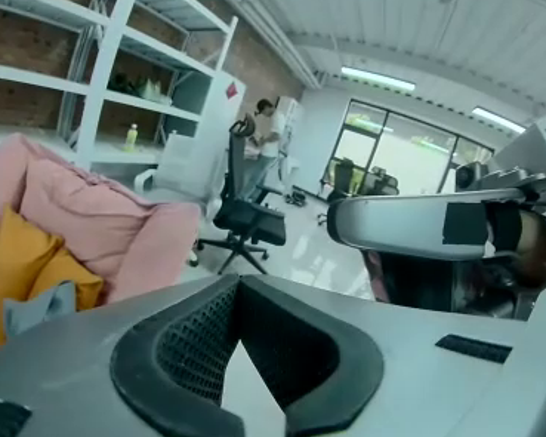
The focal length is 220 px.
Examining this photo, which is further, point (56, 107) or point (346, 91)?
point (346, 91)

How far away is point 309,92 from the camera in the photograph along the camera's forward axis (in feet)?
16.401

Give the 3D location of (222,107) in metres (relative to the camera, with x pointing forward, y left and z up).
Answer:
(2.052, 0.495, 1.127)

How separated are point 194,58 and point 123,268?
2633mm

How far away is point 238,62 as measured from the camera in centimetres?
277.7

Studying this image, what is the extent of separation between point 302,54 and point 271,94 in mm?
1090

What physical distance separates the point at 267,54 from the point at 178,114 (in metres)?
2.683

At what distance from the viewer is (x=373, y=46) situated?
9.084ft

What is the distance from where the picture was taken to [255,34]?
9.074ft

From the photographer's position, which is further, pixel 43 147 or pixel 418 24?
pixel 418 24

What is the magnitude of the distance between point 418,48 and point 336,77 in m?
2.556

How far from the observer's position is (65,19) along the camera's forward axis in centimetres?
75.7

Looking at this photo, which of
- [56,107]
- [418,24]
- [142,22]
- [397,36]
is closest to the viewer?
[56,107]

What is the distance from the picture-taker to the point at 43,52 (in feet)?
2.742

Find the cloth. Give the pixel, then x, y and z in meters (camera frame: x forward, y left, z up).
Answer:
(43,310), at (0.254, 0.358, -0.177)

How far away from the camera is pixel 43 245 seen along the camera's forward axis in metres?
0.378

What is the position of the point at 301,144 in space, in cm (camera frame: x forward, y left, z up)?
(532.5, -72.7, 178.6)

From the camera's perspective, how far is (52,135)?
1.127m
